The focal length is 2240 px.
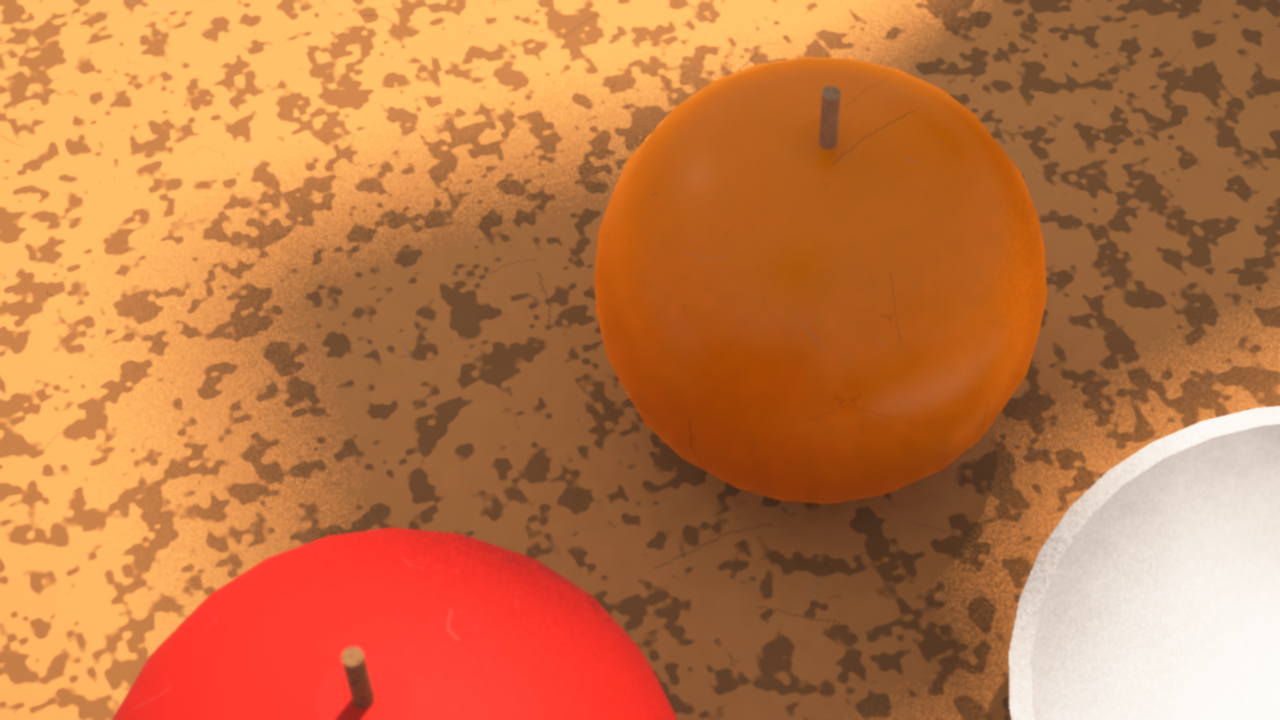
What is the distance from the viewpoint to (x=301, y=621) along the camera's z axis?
0.262 m

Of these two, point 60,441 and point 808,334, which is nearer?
point 808,334

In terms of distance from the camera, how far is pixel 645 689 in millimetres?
273

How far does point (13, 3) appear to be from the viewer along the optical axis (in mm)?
418

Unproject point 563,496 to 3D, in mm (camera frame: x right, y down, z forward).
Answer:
(-12, 21, 352)

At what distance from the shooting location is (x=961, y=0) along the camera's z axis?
41.3 cm

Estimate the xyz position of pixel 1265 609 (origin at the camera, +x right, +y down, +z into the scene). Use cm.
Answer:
(9.2, 3.7, 33.1)

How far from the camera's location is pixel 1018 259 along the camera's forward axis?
1.039 ft

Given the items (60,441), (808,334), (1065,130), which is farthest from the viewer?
(1065,130)

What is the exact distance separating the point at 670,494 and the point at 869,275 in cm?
6.3

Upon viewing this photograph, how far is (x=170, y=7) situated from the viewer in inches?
16.41

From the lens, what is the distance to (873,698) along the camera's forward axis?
330 millimetres

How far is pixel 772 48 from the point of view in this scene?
1.336ft

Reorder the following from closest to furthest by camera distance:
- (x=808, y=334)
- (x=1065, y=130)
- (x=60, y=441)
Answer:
(x=808, y=334) → (x=60, y=441) → (x=1065, y=130)

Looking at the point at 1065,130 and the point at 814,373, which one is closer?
the point at 814,373

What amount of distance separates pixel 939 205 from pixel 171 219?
0.145 m

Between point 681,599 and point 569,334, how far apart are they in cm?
5.4

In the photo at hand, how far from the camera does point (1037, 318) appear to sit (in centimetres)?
32.5

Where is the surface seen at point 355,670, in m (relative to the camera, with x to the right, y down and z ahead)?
(-0.031, 0.034, 0.246)

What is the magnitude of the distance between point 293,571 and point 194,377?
10.3cm

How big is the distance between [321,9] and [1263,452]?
0.191 m

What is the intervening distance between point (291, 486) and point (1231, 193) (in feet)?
0.547
